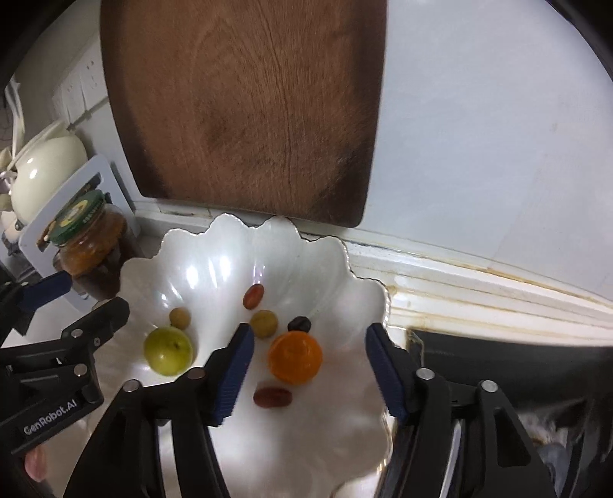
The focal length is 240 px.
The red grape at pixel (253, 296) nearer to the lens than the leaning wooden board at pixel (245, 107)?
nope
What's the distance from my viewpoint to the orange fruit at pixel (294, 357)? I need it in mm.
approx. 171 mm
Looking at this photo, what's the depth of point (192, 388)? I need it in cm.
approx. 6.6 cm
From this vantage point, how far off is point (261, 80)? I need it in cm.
approx. 11.4 cm
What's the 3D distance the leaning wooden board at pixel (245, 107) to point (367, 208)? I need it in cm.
approx. 13.6 cm
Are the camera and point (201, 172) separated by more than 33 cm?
nope
